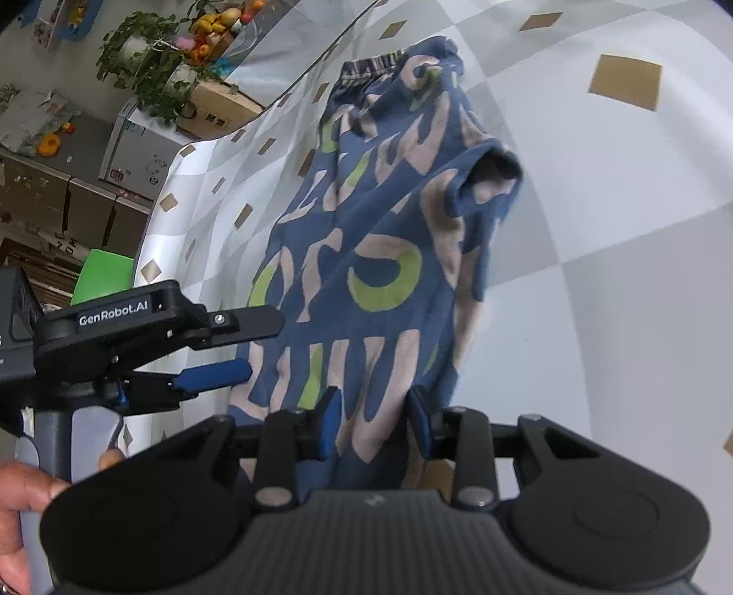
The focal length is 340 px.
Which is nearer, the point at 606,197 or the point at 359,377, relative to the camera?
the point at 606,197

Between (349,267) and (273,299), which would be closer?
(349,267)

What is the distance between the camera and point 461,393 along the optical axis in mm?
154

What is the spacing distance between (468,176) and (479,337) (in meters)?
0.09

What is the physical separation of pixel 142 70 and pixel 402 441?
1904 mm

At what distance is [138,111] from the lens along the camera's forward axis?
45.38 inches

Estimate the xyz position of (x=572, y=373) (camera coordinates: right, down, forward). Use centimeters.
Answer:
(8.1, 2.3, 12.1)

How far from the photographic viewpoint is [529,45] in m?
0.20

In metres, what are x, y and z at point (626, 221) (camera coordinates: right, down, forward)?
(0.110, -0.041, 0.116)

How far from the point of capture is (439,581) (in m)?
0.04

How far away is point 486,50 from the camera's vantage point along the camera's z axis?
0.823 feet

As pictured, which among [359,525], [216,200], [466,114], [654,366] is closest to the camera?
[359,525]

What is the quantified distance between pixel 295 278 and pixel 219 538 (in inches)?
9.67

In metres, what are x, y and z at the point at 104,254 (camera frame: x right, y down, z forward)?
(-0.644, -0.146, 0.616)

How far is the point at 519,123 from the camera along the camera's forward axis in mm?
165

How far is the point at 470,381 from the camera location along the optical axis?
153 mm

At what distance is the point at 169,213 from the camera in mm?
699

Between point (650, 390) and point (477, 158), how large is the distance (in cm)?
14.1

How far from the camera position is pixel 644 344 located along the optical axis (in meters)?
0.10

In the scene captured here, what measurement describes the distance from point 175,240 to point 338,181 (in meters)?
0.60

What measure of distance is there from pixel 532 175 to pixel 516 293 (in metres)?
0.07

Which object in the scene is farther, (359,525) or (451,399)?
(451,399)

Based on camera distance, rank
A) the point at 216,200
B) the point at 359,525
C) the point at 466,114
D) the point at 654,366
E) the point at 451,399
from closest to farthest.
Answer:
1. the point at 359,525
2. the point at 654,366
3. the point at 451,399
4. the point at 466,114
5. the point at 216,200
